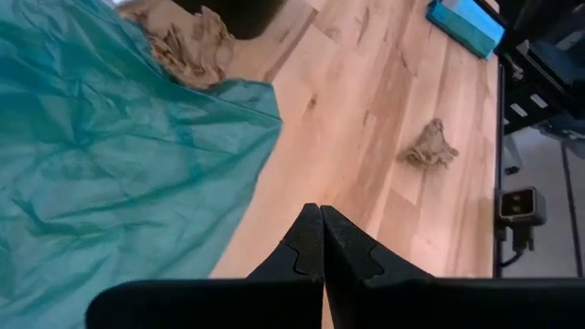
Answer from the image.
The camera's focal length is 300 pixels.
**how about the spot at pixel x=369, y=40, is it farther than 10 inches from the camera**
Yes.

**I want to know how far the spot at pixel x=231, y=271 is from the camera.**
Approx. 9.3 inches.

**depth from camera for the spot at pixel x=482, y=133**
Approx. 19.1 inches.

